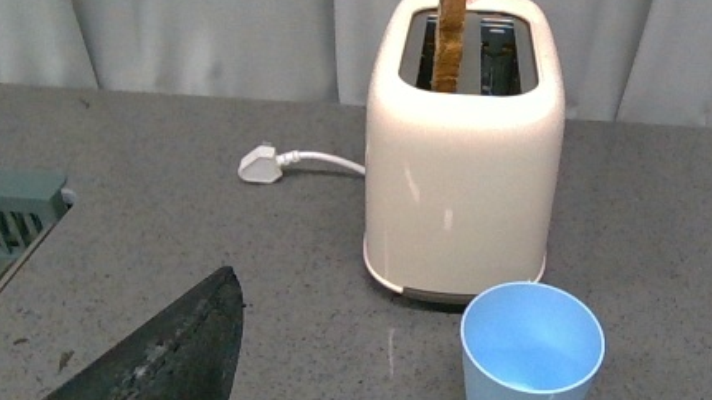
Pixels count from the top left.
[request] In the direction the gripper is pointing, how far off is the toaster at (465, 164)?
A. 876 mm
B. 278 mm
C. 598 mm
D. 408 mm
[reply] B
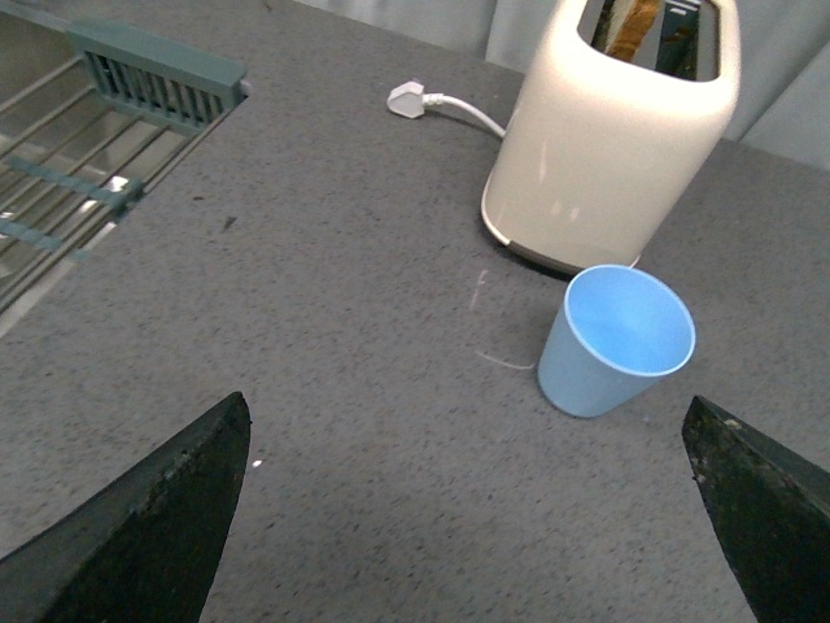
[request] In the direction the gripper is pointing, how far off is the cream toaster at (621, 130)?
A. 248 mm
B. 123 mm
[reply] A
